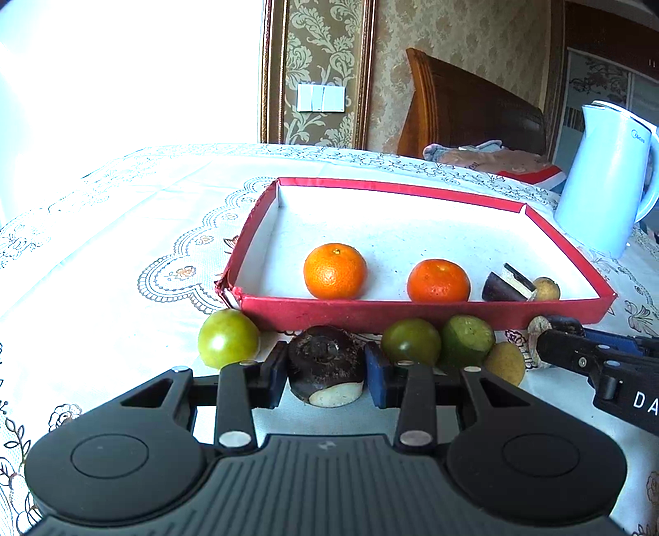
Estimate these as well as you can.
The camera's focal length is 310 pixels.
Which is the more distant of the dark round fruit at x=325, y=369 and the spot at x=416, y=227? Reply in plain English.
From the camera's viewpoint, the farther of the dark round fruit at x=325, y=369 and the spot at x=416, y=227 is the spot at x=416, y=227.
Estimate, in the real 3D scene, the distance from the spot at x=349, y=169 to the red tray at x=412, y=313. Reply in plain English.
The segment joining the spot at x=349, y=169 and the red tray at x=412, y=313 has a length of 35.8 cm.
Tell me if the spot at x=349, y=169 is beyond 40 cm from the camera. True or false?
true
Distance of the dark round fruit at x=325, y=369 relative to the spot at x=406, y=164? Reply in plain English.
The 3D distance between the spot at x=406, y=164 and the dark round fruit at x=325, y=369 comes to 52.3 cm.
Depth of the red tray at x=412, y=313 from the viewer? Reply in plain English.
The camera depth at the red tray at x=412, y=313 is 17.4 cm.
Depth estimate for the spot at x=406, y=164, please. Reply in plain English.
The camera sees the spot at x=406, y=164 at a depth of 55.9 cm.
